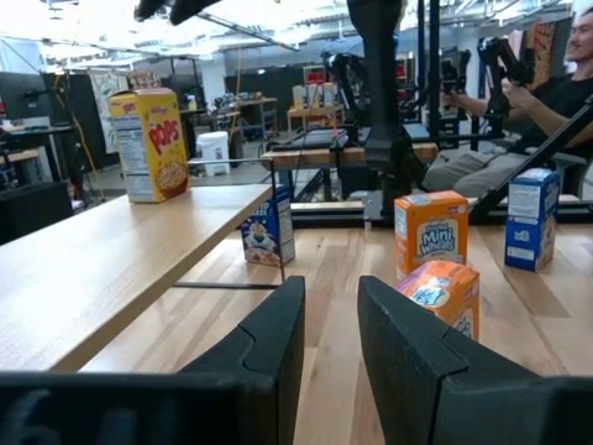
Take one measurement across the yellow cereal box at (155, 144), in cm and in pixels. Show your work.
Real size: about 7.8 cm
Edge pixels: (120, 150), (183, 140)
Size in the image = sqrt((183 - 120)^2 + (150 - 140)^2) = 64 px
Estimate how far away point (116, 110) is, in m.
0.43
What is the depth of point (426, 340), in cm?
7.0
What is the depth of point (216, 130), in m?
4.52
